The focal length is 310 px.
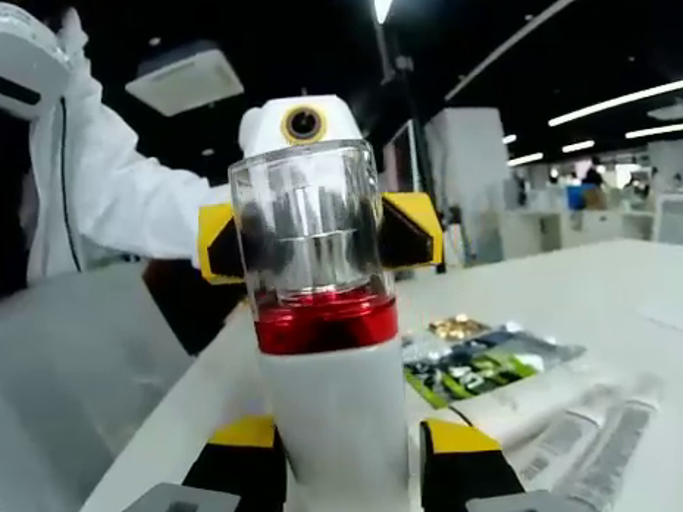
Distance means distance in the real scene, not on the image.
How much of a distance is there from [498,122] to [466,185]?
1301mm

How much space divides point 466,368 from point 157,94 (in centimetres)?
311.3

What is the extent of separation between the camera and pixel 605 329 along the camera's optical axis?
9.73 inches

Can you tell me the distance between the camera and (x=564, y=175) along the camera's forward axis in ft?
13.068

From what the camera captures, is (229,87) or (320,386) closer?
(320,386)

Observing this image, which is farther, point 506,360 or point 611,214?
point 611,214

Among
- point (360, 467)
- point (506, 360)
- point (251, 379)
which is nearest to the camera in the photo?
point (360, 467)

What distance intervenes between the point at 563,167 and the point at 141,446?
18.413 feet

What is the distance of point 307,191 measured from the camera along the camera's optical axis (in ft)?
0.241

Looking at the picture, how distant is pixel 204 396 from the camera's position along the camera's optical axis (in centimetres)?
28.4

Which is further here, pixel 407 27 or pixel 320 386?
pixel 407 27

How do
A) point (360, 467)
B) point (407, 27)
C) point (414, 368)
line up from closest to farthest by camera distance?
point (360, 467) → point (414, 368) → point (407, 27)

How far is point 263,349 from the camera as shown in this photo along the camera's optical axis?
0.078 meters

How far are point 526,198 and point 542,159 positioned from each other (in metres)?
1.862

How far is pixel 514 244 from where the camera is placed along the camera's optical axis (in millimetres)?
3236

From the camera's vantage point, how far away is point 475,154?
394.0cm

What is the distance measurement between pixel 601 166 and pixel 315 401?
18.049ft

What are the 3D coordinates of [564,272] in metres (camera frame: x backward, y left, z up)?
(-0.503, -0.443, -0.025)

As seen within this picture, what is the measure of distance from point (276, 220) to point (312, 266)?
14 millimetres

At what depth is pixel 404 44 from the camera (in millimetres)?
2783

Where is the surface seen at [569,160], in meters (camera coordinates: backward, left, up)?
(-3.897, -3.665, 1.637)

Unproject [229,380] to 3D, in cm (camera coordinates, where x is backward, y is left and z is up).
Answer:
(-32.1, 13.0, -14.2)

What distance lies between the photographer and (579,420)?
4.63 inches
